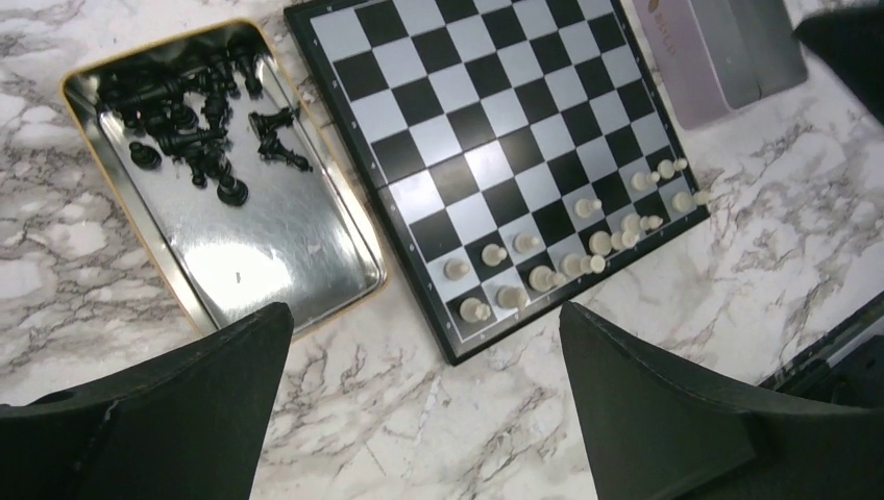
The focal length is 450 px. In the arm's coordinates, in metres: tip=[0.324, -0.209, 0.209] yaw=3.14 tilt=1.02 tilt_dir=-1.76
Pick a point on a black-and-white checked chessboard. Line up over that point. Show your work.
Black-and-white checked chessboard: at (492, 99)
Where the gripper would land: (357, 310)
Error right in the picture ≈ 0.099 m
Error up in the picture ≈ 0.165 m
Picture right, in the arm's axes = (cos(yaw), sin(yaw)) = (cos(3.14), sin(3.14)) = (-1.000, 0.002)
Picture up, in the arm's axes = (-sin(yaw), cos(yaw)) = (-0.002, -1.000)
Move = error right × picture right + error up × picture up = 0.099 × (-1.000, 0.002) + 0.165 × (-0.002, -1.000) = (-0.099, -0.165) m
Goal = tip + move = (0.324, -0.209) + (-0.099, -0.165) = (0.225, -0.374) m
Length of the move = √((-0.099)² + (-0.165)²) = 0.192 m
Already lined up (within 0.02 m)? 0.192 ≥ 0.02, so no
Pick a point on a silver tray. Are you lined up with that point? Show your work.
Silver tray: at (287, 249)
Where the gripper would land: (357, 310)
Error right in the picture ≈ -0.050 m
Error up in the picture ≈ 0.043 m
Picture right, in the arm's axes = (cos(yaw), sin(yaw)) = (cos(3.14), sin(3.14)) = (-1.000, 0.002)
Picture up, in the arm's axes = (-sin(yaw), cos(yaw)) = (-0.002, -1.000)
Move = error right × picture right + error up × picture up = -0.050 × (-1.000, 0.002) + 0.043 × (-0.002, -1.000) = (0.050, -0.043) m
Goal = tip + move = (0.324, -0.209) + (0.050, -0.043) = (0.374, -0.252) m
Length of the move = √(0.050² + (-0.043)²) = 0.066 m
Lined up (within 0.02 m)? 0.066 ≥ 0.02, so no
